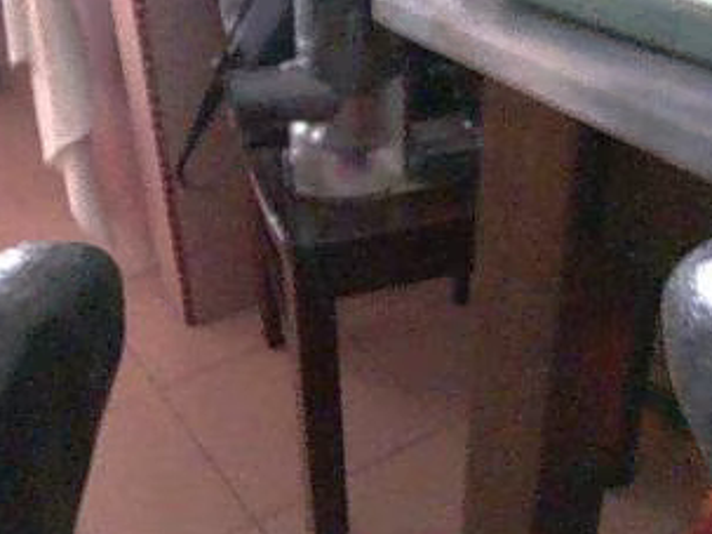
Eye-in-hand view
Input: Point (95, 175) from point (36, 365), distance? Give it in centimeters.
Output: Around 139.7 centimetres
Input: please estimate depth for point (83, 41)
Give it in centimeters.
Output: Around 128.3 centimetres
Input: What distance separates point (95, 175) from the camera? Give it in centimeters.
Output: Around 141.9 centimetres
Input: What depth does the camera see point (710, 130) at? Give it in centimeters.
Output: Around 28.4 centimetres
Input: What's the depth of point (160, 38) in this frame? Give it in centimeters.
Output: Around 114.7 centimetres
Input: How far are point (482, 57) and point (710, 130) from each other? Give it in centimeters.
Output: Around 10.9 centimetres
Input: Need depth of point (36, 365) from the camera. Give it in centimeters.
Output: Around 7.7 centimetres
